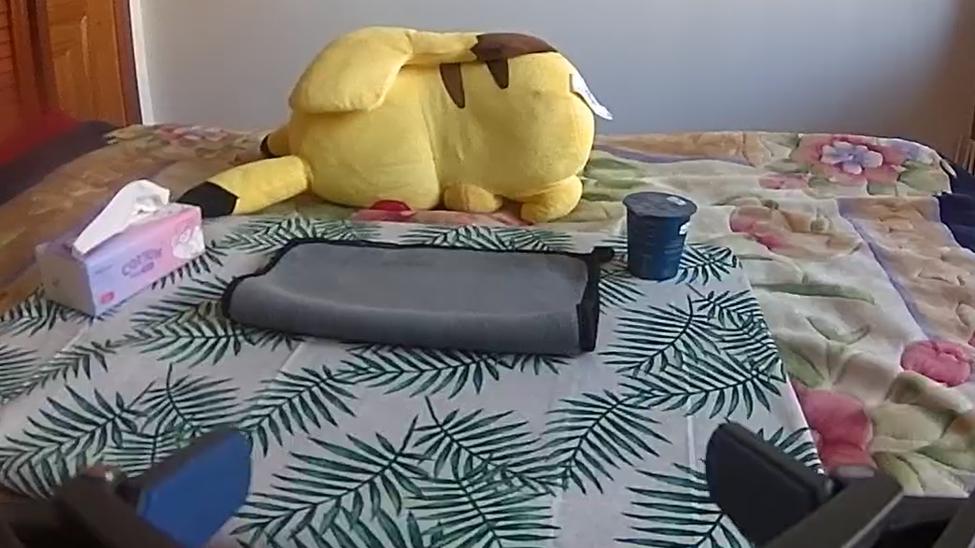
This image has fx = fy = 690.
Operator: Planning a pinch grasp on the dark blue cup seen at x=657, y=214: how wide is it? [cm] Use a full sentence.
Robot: The span of the dark blue cup seen at x=657, y=214 from edge to edge is 5.2 cm.
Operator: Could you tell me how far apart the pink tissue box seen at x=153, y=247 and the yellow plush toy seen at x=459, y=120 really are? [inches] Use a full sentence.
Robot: A string stretched from the pink tissue box seen at x=153, y=247 to the yellow plush toy seen at x=459, y=120 would measure 14.7 in.
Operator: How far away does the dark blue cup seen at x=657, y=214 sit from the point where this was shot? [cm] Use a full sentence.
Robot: The range from the camera to the dark blue cup seen at x=657, y=214 is 58.0 cm.
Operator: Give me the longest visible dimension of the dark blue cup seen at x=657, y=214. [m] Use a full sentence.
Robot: Measured along its longest side, the dark blue cup seen at x=657, y=214 is about 0.079 m.
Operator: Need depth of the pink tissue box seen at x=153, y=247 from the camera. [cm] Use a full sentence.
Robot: Along the camera's viewing axis, the pink tissue box seen at x=153, y=247 is 58.2 cm out.
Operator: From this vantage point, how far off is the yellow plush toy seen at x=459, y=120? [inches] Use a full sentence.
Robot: The distance between the lens and the yellow plush toy seen at x=459, y=120 is 31.0 in.
